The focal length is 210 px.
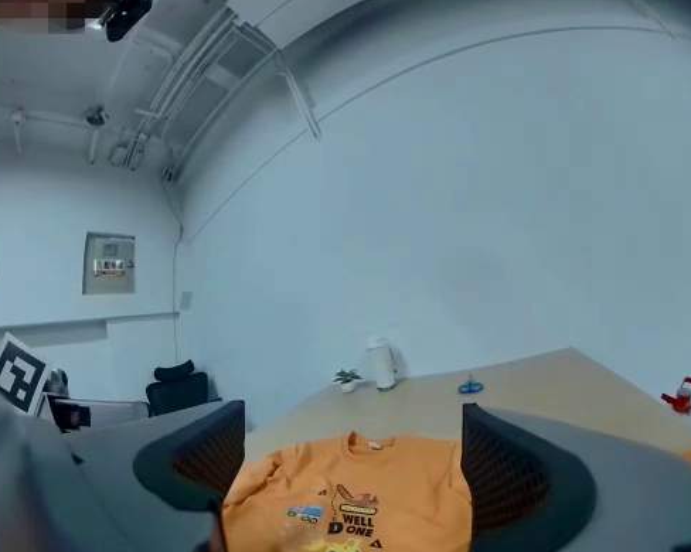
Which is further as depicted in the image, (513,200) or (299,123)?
(299,123)

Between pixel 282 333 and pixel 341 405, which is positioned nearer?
pixel 341 405

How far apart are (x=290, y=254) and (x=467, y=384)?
96.9 cm

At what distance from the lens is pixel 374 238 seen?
0.885 meters

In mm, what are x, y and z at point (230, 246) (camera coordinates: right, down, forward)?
(-805, -217, 1406)

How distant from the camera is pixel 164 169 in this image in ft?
5.945

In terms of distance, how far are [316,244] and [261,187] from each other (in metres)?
0.615

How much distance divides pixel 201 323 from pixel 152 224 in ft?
3.695

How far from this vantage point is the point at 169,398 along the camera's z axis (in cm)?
117.3

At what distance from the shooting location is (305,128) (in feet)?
3.714

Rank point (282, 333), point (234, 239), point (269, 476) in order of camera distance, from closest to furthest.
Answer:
point (269, 476)
point (282, 333)
point (234, 239)

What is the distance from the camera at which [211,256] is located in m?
1.535

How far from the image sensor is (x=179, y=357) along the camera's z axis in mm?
1534

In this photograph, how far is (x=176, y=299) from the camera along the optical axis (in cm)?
167.6

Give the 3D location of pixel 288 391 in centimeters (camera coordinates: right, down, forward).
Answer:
(-32.5, 64.4, 107.7)

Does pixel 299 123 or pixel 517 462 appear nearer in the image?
pixel 517 462

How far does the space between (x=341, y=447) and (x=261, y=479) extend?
17.4 cm

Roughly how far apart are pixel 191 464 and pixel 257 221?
1.387 meters

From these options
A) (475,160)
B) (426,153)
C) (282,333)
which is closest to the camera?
(475,160)

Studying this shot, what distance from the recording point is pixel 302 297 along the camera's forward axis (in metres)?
1.054

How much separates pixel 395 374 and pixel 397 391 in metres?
0.134

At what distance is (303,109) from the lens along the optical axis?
3.610 feet

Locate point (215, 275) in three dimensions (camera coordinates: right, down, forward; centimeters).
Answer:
(-98.0, -2.3, 148.8)
